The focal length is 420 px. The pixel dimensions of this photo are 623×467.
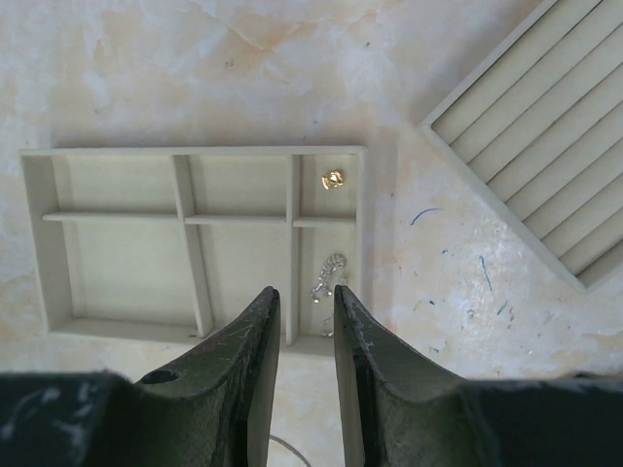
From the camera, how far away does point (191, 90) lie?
0.904 feet

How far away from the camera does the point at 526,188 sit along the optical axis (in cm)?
23.6

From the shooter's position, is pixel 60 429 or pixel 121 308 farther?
pixel 121 308

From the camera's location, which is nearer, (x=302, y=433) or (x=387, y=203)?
(x=387, y=203)

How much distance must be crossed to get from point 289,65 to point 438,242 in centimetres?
14.5

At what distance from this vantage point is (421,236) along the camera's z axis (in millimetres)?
268

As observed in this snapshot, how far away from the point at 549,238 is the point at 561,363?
0.295 feet

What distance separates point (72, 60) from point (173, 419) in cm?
31.5

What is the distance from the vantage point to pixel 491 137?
0.768ft

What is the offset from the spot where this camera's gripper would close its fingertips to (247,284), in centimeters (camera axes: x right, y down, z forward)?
(-4.3, 1.4, 14.6)

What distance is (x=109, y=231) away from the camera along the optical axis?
307 millimetres

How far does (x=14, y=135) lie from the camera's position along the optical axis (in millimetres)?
307

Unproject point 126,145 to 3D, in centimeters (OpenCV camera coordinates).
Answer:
(-12.8, -6.1, 29.2)

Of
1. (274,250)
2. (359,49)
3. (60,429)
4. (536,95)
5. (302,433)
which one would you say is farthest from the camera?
(302,433)

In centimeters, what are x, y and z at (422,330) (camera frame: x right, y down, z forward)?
(7.5, 6.5, 28.1)

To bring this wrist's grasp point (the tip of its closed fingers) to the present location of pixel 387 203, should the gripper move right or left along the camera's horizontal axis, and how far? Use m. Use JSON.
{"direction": "right", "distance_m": 0.050}

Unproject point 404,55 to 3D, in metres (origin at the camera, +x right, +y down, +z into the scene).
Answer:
(0.055, -0.105, 0.247)

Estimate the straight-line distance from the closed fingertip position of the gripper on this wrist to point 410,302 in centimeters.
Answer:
14.8

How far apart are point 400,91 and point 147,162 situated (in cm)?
17.3

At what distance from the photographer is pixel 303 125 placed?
0.27 m

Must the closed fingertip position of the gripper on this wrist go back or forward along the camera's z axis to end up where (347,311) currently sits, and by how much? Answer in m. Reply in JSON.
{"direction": "back", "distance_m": 0.034}

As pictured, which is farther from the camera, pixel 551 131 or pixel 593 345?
pixel 593 345

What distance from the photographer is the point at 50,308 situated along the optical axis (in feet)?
0.99

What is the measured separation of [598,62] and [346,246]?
17.2cm

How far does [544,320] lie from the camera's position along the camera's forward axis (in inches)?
10.40

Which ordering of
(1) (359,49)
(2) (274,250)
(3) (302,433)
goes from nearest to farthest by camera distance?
(1) (359,49)
(2) (274,250)
(3) (302,433)

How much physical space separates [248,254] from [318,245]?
50 mm
